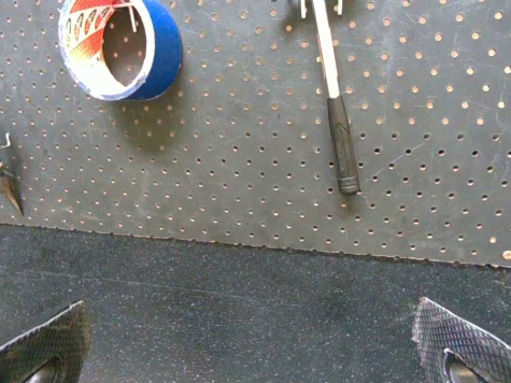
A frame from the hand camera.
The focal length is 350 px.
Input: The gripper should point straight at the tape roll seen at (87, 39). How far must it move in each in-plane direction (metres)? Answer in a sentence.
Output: Move 0.152 meters to the left and 0.050 meters up to align with the tape roll seen at (87, 39).
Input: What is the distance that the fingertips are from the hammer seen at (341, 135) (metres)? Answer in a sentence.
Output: The hammer seen at (341, 135) is 0.238 meters away.
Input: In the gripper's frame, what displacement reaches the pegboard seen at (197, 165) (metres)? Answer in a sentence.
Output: In the end effector's own frame, reaching the pegboard seen at (197, 165) takes a move of 0.060 meters to the left, 0.067 meters down and 0.255 meters forward.
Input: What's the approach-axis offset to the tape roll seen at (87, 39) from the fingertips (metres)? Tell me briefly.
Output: The tape roll seen at (87, 39): 0.267 meters.
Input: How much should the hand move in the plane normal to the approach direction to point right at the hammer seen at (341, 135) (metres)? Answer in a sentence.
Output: To center the hammer seen at (341, 135) on the tool axis, the gripper moves 0.074 meters to the right and 0.024 meters down.
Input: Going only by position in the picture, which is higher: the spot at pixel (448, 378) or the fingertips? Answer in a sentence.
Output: In the picture, the fingertips appear higher than the spot at pixel (448, 378).
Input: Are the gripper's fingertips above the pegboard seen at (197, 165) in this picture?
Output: No.
